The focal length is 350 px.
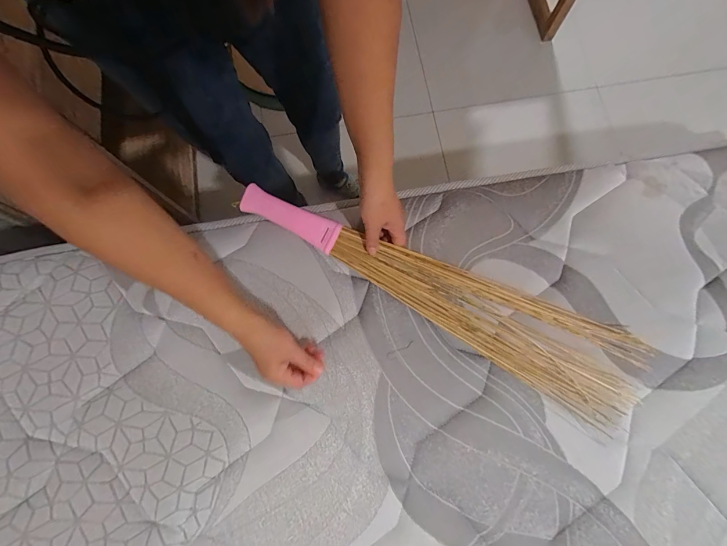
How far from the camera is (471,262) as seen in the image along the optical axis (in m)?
0.51

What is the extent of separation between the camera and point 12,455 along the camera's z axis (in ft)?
1.52

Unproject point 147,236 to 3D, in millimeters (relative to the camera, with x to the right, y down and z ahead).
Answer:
(-210, -36, 338)

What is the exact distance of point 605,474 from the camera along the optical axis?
0.46 m

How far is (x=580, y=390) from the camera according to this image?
46.9cm

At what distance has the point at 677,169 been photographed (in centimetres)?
54.7

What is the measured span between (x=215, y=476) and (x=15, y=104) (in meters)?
0.46

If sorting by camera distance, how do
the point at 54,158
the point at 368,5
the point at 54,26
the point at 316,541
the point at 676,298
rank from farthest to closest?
the point at 676,298
the point at 316,541
the point at 54,26
the point at 368,5
the point at 54,158

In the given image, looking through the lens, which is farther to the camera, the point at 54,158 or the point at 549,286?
the point at 549,286

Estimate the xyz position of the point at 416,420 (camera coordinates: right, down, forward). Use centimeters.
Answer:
(7.3, 20.4, 47.9)

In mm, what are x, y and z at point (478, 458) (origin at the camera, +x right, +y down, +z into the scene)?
(156, 250, 470)

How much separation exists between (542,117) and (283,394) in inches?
51.62

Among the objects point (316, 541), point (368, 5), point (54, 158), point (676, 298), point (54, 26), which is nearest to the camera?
point (54, 158)

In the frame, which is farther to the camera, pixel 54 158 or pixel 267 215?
pixel 267 215

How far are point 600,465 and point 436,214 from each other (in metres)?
0.41

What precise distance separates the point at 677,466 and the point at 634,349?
0.536 ft

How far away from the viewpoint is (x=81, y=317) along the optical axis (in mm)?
499

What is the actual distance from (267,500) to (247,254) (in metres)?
0.34

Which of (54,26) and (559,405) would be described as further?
(559,405)

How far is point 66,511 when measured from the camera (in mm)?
454

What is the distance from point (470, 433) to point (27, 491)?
1.954 ft

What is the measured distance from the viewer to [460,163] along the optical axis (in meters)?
1.15

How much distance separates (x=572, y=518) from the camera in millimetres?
455
